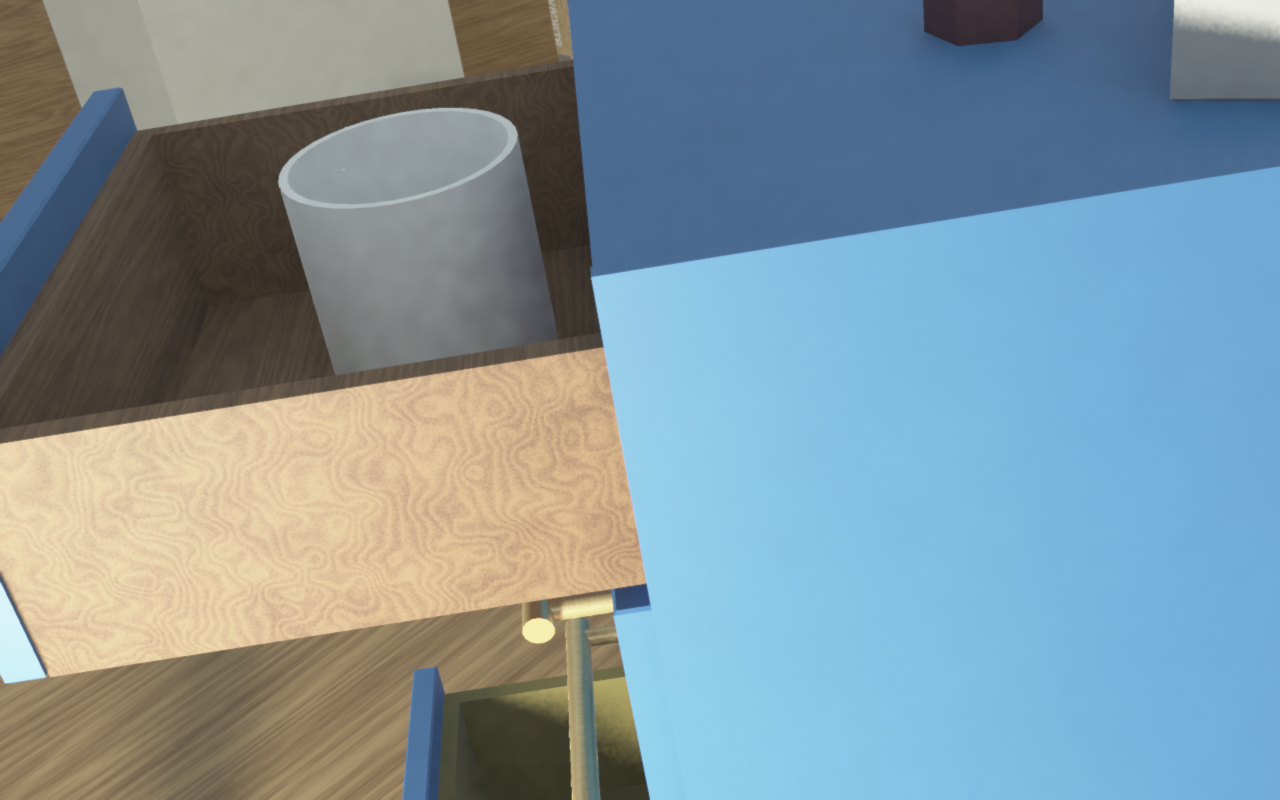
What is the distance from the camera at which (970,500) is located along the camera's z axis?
405 millimetres

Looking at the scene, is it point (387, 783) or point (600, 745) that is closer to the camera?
point (600, 745)

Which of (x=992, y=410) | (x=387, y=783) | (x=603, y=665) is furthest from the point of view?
(x=603, y=665)

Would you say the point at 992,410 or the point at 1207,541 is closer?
the point at 992,410

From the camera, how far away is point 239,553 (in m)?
0.410

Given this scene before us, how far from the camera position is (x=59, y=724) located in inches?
41.66

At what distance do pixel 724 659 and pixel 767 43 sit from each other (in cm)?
20.2

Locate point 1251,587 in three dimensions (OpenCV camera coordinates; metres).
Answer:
(0.178, 0.055, 0.429)

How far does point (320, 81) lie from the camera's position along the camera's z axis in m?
3.120

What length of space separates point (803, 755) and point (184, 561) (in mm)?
193

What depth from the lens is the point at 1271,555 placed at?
42.3 cm

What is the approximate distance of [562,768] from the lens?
0.768 metres

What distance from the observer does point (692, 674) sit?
1.415 feet

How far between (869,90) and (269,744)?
28.86 inches

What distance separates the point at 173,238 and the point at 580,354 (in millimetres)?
264

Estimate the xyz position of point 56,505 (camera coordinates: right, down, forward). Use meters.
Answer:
(-0.157, 0.028, 0.397)

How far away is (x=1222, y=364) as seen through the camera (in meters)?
0.387

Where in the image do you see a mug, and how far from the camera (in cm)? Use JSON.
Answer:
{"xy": [421, 246], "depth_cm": 46.5}
